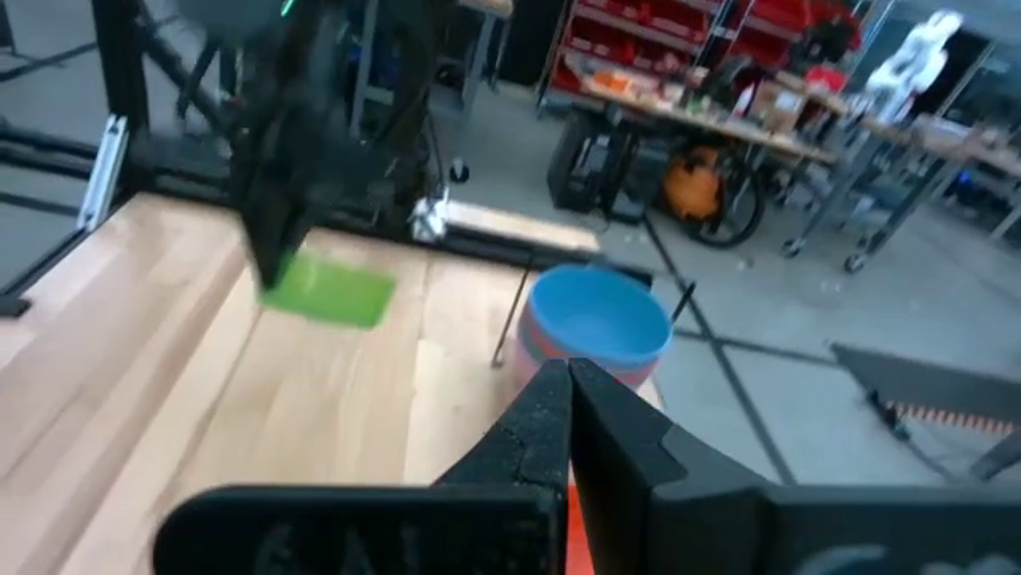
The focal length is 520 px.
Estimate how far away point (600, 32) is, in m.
4.25
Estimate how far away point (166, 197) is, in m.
0.74
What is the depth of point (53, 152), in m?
0.72
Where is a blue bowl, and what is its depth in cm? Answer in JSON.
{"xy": [600, 318], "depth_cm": 58.1}
